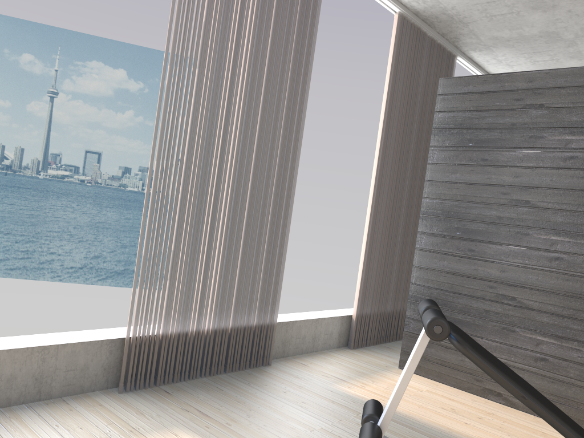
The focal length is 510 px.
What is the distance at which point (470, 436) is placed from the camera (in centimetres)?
262

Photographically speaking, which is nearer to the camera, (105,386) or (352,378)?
(105,386)

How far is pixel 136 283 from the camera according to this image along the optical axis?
2.54 metres

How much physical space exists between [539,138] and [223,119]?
6.50 feet

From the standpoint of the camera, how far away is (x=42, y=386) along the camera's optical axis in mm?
2329

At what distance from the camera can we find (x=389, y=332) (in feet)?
14.7

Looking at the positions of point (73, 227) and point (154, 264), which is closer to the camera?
point (154, 264)

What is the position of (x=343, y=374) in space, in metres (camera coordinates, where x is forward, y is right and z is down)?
(3.37, 0.34, 1.04)

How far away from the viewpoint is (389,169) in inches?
164

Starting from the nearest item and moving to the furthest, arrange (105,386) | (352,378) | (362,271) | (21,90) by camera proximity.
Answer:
(105,386) → (352,378) → (362,271) → (21,90)

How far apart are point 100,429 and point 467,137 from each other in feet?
9.35

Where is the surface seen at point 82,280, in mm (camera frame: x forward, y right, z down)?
(30265, -12542, 3703)

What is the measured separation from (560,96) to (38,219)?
101ft

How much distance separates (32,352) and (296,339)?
1846 millimetres

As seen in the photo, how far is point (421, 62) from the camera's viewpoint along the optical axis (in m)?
4.38

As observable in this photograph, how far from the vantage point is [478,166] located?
3.45 m

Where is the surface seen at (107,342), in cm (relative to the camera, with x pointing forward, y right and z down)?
(255, -93, 62)

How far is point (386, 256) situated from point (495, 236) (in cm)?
113

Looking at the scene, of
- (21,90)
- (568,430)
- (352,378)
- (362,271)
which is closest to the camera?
(568,430)

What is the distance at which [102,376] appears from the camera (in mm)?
2550

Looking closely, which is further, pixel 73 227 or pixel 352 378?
pixel 73 227

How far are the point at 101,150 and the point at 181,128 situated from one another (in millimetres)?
29854

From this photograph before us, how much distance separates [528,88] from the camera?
3.26 m
